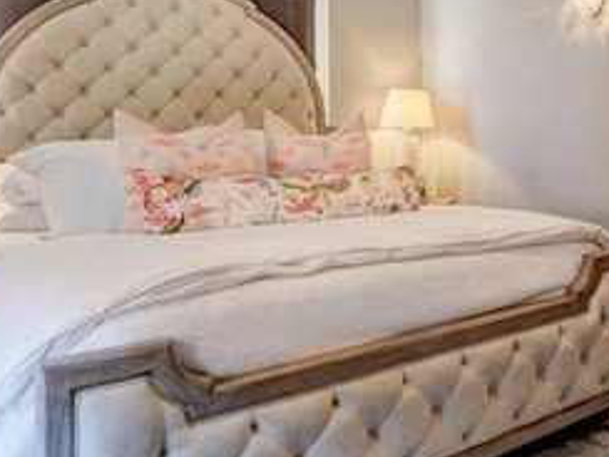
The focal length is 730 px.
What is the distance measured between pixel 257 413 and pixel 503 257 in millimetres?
960

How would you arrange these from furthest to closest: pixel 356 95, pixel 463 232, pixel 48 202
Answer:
pixel 356 95 > pixel 48 202 > pixel 463 232

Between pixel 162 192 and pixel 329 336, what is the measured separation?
1.00 metres

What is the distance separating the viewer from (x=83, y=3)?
3.71m

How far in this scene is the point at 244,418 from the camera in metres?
1.87

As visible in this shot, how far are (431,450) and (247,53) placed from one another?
2633 mm

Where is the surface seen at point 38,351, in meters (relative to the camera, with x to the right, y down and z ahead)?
(-0.55, 0.25, 1.76)

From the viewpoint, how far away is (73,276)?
2011mm

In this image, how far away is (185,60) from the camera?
3.94 meters

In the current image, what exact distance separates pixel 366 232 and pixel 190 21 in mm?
2052

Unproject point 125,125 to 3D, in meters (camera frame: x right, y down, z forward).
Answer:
(-0.74, -0.46, 3.26)

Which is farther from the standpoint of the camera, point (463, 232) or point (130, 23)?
point (130, 23)

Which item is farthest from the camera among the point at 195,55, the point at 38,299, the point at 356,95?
the point at 356,95

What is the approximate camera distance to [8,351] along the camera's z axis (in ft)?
6.12

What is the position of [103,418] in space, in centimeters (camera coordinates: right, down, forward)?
(-40, 38, 170)

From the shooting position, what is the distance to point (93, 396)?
168cm

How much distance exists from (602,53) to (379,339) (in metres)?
2.43

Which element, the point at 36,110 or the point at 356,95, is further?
the point at 356,95

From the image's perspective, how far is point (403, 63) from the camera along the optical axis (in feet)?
16.0

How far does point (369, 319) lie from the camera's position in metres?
2.07

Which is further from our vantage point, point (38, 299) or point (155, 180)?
point (155, 180)

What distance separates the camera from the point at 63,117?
3676 millimetres

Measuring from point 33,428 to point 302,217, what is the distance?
1.30 m
